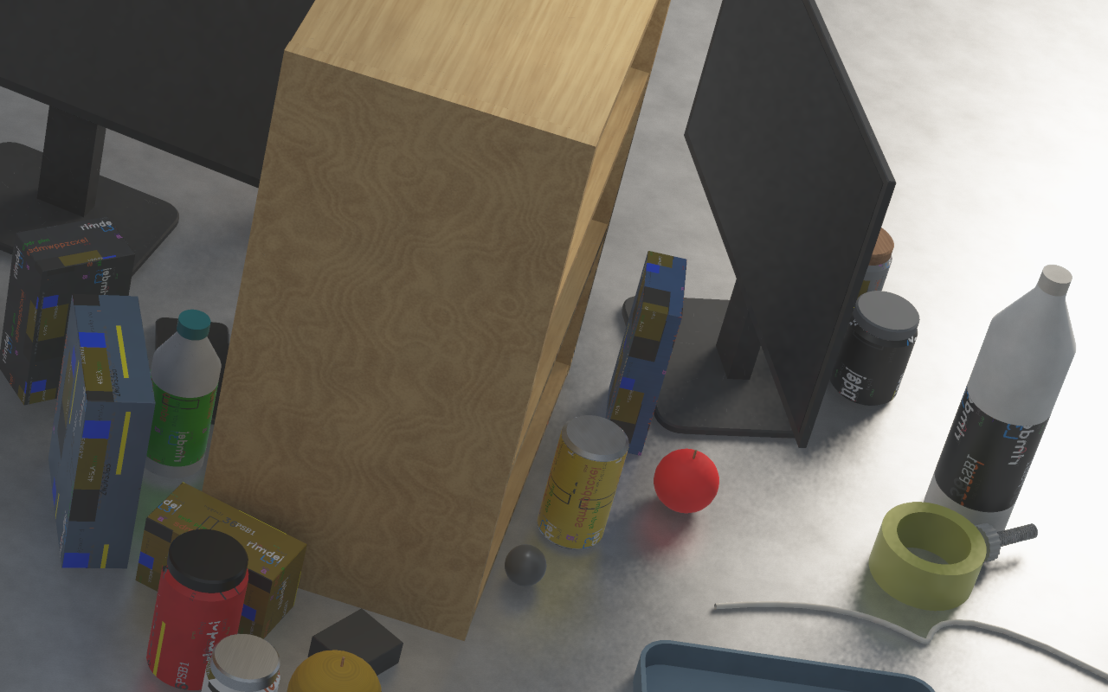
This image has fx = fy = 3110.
Point [332, 528] appears at a camera distance of 2.83m.
The camera is separated from the jar at [876, 349] by 3.23m.
The camera is separated from the bottle at [1007, 404] by 3.04m.
Comparing how far point [551, 583] and point [452, 73] are from the camera, the farther is point [551, 583].
Between point [595, 518] and the bottle at [1007, 404], the distance is 0.42m.
